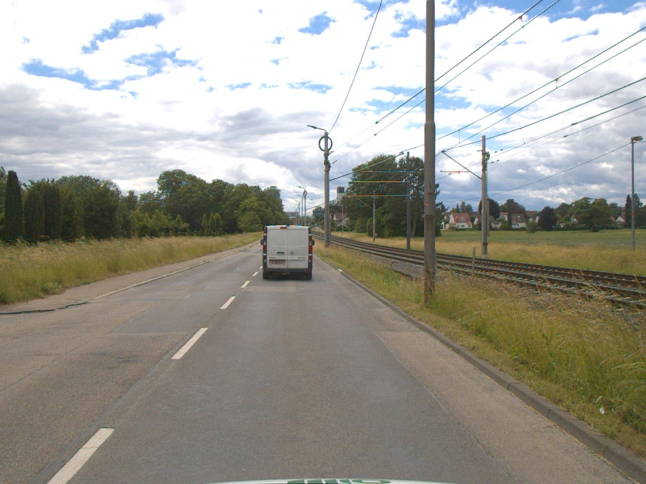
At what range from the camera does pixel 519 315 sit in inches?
326

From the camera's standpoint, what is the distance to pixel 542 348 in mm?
7759

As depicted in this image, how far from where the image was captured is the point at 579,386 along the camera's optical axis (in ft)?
21.6

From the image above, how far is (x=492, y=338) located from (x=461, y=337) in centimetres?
45

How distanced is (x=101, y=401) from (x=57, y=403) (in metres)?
0.42

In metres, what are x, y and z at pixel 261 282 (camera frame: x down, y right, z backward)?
(1.34, -2.14, -22.67)

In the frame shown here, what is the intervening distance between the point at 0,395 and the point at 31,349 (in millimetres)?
2849

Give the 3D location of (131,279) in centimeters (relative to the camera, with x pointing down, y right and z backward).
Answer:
(136, -733, -2480)

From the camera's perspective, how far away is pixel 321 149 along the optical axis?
46.9 metres

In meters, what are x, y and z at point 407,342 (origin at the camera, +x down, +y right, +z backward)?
(1.43, 1.27, -9.79)

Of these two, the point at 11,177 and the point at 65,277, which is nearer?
the point at 65,277

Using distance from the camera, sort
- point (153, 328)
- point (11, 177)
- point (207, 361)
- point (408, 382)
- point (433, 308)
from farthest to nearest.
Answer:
point (11, 177) > point (433, 308) > point (153, 328) > point (207, 361) > point (408, 382)

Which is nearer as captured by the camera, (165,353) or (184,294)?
(165,353)

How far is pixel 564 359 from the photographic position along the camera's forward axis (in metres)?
7.17

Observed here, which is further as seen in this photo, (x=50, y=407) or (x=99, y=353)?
(x=99, y=353)

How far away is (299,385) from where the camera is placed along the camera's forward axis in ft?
22.6

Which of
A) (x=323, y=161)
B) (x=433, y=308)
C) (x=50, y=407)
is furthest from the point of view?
(x=323, y=161)

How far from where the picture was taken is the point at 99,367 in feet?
25.5

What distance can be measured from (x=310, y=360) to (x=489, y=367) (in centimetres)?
218

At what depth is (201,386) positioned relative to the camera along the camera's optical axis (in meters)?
6.80

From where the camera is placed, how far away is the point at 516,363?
7.77 metres

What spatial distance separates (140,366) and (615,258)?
29632 mm

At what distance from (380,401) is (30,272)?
14.4 meters
